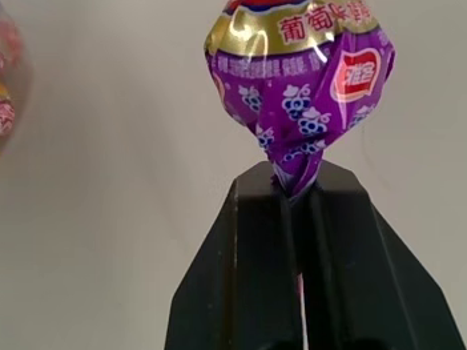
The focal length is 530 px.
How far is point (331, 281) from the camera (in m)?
0.065
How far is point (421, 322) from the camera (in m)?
0.062
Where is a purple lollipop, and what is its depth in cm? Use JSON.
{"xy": [298, 52], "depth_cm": 7.6}
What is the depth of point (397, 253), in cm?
7.1
